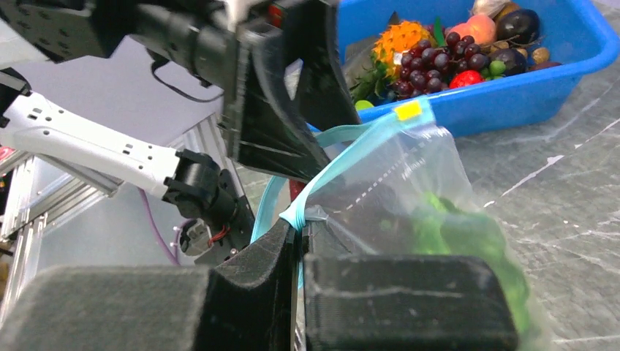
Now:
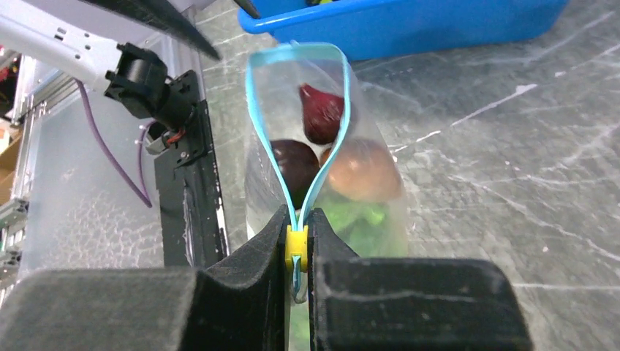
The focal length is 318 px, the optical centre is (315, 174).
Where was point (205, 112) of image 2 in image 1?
[247, 207]
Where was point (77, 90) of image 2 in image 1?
[87, 198]
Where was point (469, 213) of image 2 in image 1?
[549, 272]
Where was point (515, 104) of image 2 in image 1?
[551, 172]
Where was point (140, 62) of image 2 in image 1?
[196, 166]
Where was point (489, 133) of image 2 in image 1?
[539, 198]
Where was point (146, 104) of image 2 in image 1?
[200, 205]
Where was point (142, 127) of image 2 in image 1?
[176, 228]
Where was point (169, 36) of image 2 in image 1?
[193, 141]
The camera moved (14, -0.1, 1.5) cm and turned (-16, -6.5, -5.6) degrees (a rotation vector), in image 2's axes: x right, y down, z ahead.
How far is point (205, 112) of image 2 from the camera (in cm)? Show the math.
Match in image 1: (247, 207)
Lens distortion: small
With the camera's turn undone = (247, 207) rotated by (16, 6.5, 5.6) degrees = (285, 113)
Parallax in x = 285 - 205 = 80 px
Pixels from centre = 285 - 315 = -30 px
Depth = (focal length * move right - pixels from centre * move ahead) / parallax = (318 * 14 - (-30) * 1.5) / 80 = (4452 - (-45)) / 80 = 4497 / 80 = 56.2 cm
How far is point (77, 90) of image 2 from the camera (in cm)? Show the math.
Match in image 1: (87, 198)
Lens distortion: small
With the camera's turn undone = (87, 198) rotated by (16, 6.5, 5.6) degrees = (136, 90)
Parallax in x = 136 - 77 = 59 px
Pixels from centre = 136 - 315 = -179 px
Depth = (focal length * move right - pixels from centre * move ahead) / parallax = (318 * 14 - (-179) * 1.5) / 59 = (4452 - (-268.5)) / 59 = 4720.5 / 59 = 80.0 cm
